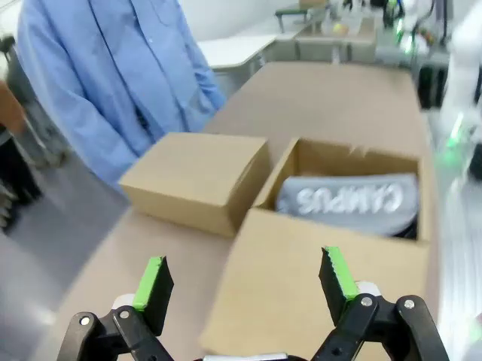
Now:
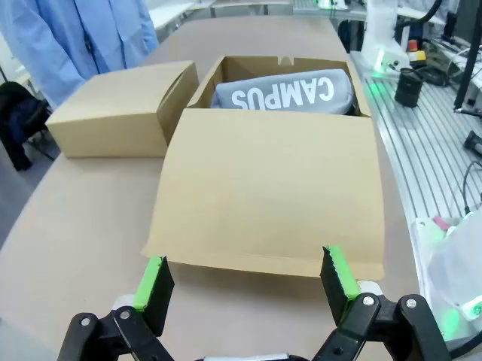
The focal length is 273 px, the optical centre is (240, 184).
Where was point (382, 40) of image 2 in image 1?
[461, 108]
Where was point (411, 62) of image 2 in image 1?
out of view
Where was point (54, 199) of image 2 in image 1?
[122, 255]
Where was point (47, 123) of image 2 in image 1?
[120, 184]
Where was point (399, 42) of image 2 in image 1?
[478, 105]
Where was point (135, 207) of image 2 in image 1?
[196, 286]
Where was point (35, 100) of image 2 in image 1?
hidden
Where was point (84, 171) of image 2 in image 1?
[153, 233]
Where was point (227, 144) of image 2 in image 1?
[285, 257]
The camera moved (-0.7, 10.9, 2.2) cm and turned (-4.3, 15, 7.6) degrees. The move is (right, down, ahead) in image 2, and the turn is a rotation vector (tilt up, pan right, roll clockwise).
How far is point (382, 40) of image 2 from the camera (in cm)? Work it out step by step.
In image 1: (461, 108)
Lens distortion: too large to triangulate
Estimated depth ≈ 77.1 cm
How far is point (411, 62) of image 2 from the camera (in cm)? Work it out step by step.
In image 1: out of view, so can't triangulate
Estimated depth ≈ 83.1 cm
